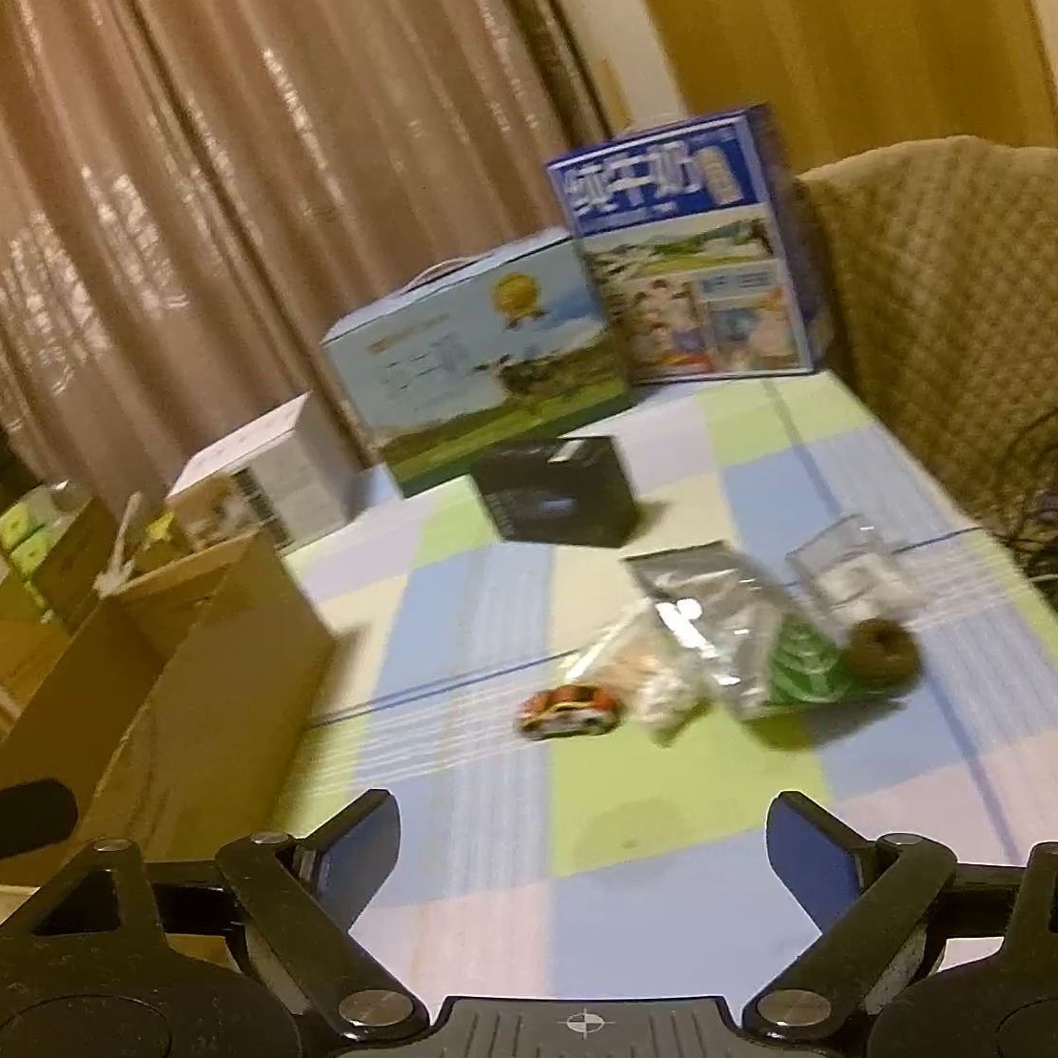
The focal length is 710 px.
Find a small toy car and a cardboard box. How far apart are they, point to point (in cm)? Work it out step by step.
Small toy car: pixel (567, 710), depth ~ 41.6 cm
Cardboard box: pixel (694, 232), depth ~ 60.4 cm
Difference in the image plane ~ 44.5 cm
Depth difference = 60.4 - 41.6 = 18.8 cm
Straight-line distance = sqrt(difference in the image plane**2 + depth difference**2) = sqrt(44.5**2 + 18.8**2) = 48.3 cm
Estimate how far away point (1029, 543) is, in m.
0.792
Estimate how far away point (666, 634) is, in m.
0.430
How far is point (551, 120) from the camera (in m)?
1.191
